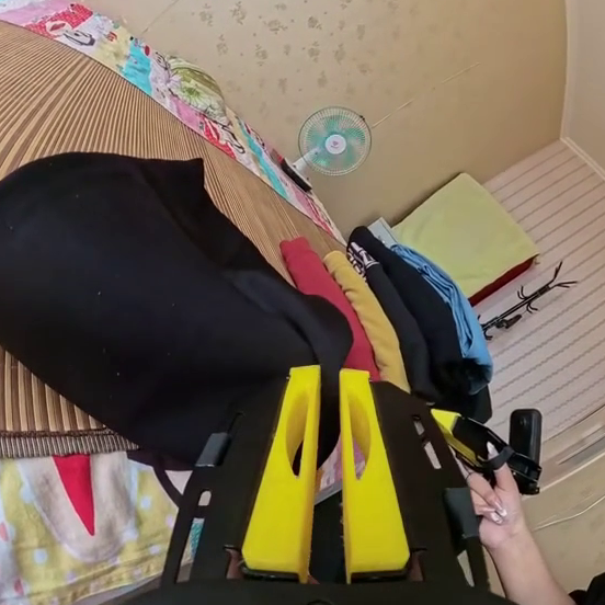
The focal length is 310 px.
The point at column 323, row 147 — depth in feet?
5.6 feet
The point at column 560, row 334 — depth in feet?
7.1 feet
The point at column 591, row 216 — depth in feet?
7.5 feet
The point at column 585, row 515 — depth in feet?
2.4 feet
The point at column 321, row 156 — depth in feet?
5.7 feet
